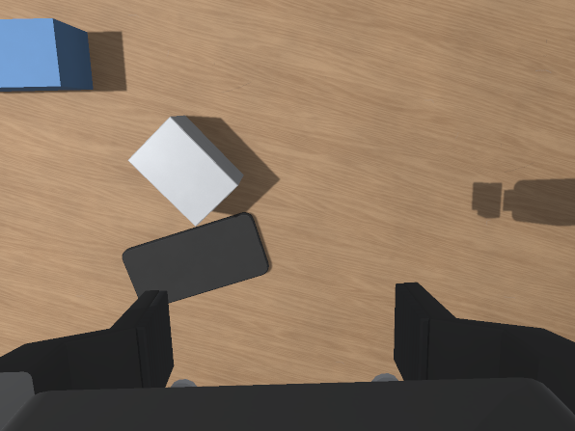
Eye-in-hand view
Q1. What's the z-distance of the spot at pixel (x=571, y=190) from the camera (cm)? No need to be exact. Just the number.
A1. 50

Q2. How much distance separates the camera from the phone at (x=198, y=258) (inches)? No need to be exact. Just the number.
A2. 20

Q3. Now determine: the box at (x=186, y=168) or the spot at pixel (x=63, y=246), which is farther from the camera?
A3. spot at pixel (x=63, y=246)

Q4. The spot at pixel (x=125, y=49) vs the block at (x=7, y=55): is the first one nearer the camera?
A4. no

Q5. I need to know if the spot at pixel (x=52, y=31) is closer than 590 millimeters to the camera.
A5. yes

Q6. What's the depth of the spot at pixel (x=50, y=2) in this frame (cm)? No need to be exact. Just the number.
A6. 44

